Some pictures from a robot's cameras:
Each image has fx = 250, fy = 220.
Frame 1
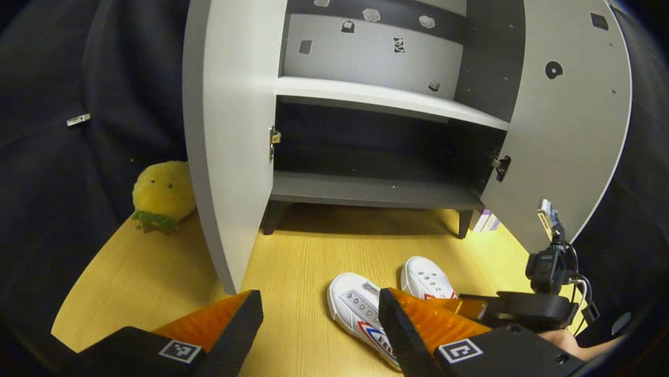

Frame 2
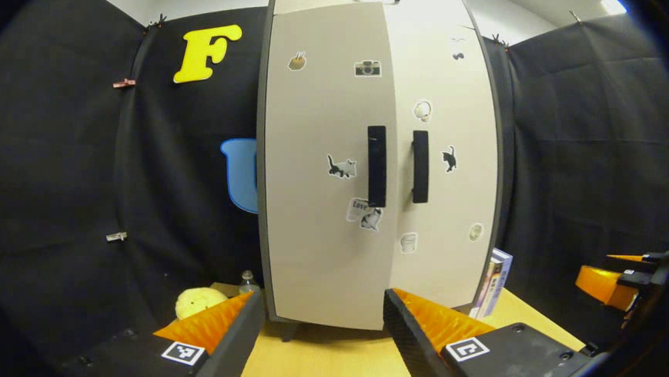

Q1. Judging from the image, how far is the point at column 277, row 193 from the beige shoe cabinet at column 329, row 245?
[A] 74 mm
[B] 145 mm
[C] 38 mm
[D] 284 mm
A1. [B]

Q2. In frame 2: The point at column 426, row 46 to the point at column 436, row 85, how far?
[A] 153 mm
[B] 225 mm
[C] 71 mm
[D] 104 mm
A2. [D]

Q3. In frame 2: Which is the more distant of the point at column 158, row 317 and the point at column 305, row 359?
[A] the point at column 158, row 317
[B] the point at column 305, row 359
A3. [A]

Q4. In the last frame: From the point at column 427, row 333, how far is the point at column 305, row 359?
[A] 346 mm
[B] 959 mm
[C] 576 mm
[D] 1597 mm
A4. [C]

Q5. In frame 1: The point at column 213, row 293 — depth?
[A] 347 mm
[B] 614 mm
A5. [A]

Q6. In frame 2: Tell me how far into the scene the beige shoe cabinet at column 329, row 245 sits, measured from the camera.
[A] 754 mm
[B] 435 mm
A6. [B]

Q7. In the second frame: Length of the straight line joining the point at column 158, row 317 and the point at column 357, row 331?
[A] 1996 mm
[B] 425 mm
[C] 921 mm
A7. [C]

